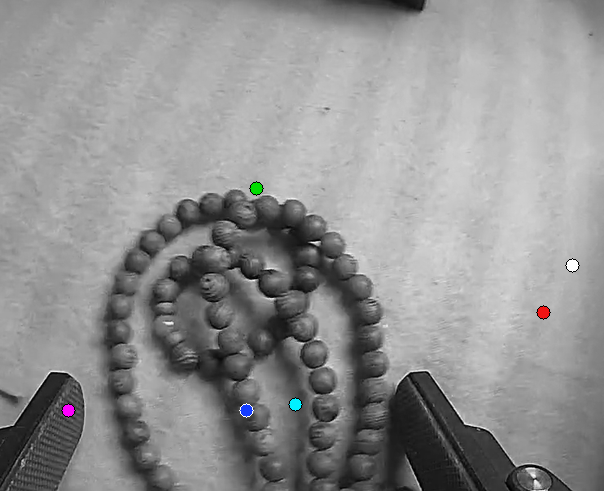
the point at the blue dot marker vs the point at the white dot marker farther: The point at the white dot marker.
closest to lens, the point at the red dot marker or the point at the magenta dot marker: The point at the magenta dot marker.
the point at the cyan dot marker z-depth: 11.6 centimetres.
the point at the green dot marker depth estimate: 13.8 centimetres.
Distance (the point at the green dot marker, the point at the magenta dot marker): 7.6 centimetres.
